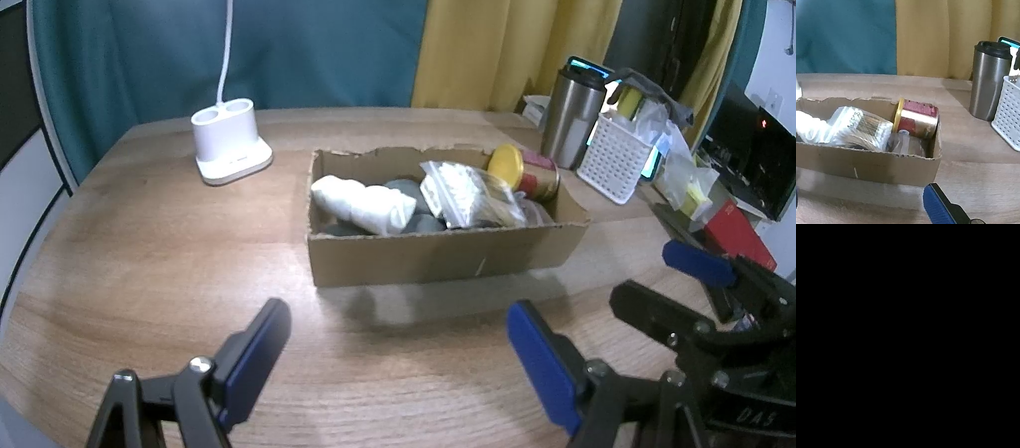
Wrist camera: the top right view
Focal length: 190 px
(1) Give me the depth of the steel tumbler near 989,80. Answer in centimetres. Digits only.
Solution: 36.2
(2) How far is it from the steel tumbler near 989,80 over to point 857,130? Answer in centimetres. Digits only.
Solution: 28.3
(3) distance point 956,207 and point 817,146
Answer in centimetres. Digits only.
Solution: 18.8
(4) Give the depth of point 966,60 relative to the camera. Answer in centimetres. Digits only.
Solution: 57.2
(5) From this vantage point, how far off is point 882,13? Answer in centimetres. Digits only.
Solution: 47.5
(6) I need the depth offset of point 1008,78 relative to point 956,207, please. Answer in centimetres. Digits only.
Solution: 24.6
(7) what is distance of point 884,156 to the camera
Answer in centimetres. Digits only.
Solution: 21.7
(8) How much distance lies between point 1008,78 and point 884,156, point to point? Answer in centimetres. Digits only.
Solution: 28.6
